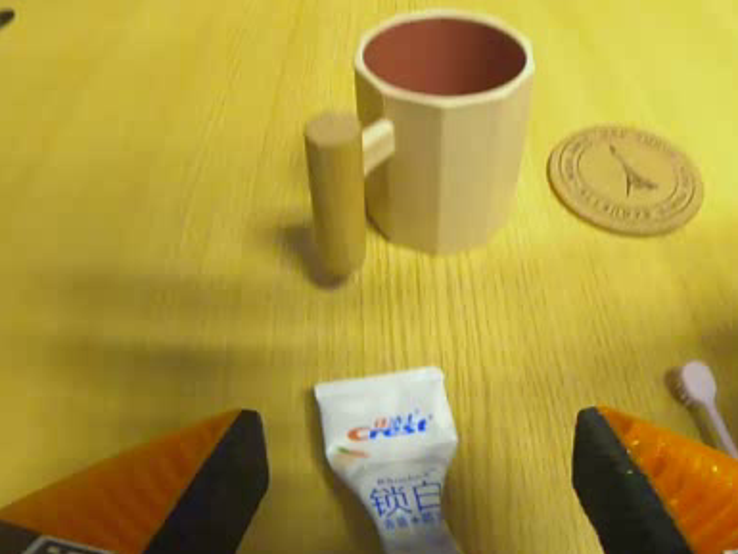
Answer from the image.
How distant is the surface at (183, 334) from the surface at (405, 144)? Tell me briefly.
The real-world distance between the surface at (405, 144) and the surface at (183, 334) is approximately 0.14 m.
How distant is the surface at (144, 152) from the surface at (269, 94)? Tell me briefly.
The real-world distance between the surface at (269, 94) and the surface at (144, 152) is approximately 0.09 m.
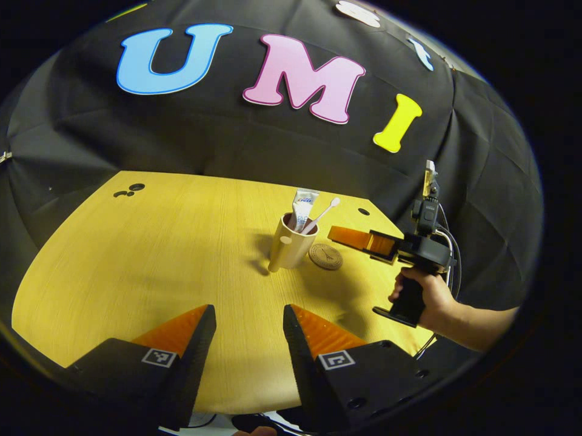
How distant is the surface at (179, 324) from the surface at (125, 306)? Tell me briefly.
The real-world distance between the surface at (125, 306) and the surface at (179, 324) is approximately 0.22 m.
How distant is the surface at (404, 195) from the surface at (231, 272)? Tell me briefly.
The real-world distance between the surface at (231, 272) and the surface at (404, 195) is approximately 0.93 m.
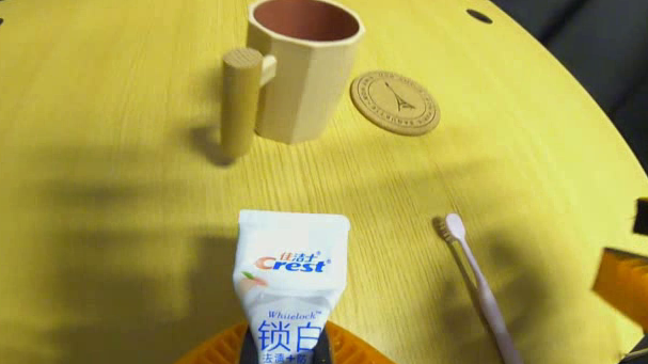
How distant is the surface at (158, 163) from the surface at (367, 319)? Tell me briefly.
The real-world distance between the surface at (367, 319) and the surface at (158, 163) is approximately 0.19 m.
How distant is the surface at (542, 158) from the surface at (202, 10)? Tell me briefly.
The real-world distance between the surface at (202, 10) and the surface at (542, 158) is approximately 0.44 m.
